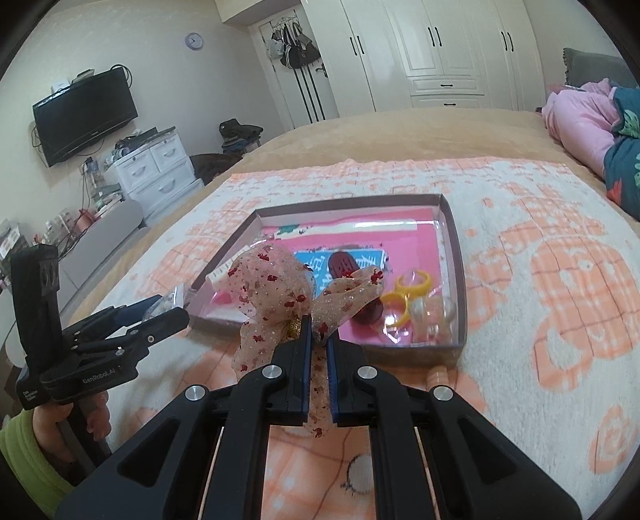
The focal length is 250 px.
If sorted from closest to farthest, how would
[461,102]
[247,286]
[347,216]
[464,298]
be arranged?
1. [247,286]
2. [464,298]
3. [347,216]
4. [461,102]

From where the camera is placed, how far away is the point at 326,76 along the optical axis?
2.44 m

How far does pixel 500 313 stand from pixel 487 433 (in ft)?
0.60

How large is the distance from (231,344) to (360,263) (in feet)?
0.57

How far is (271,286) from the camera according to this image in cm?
11.7

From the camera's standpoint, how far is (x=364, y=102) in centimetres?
218.0

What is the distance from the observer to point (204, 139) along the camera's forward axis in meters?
2.00

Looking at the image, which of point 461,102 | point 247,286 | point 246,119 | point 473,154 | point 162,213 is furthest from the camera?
point 246,119

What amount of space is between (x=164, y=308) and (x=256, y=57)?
3679 millimetres

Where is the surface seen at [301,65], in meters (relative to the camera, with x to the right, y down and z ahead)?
(-0.229, -2.449, 2.388)

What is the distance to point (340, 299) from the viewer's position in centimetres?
13.2

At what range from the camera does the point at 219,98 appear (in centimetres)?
204.8

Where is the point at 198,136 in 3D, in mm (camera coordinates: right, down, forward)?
(-1147, -1168, 1913)

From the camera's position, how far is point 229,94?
2.16m

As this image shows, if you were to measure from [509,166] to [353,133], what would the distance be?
0.68m

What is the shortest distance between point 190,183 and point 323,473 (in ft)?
5.89

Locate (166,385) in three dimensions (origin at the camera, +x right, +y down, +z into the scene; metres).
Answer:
(-0.171, 0.139, 0.210)

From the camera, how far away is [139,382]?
0.22 metres

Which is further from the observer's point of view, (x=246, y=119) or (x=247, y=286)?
(x=246, y=119)

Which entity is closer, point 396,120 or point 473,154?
point 473,154

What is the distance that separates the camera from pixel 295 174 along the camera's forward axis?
624 millimetres

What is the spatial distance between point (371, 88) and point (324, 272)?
100.57 inches

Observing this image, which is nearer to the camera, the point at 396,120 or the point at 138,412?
the point at 138,412
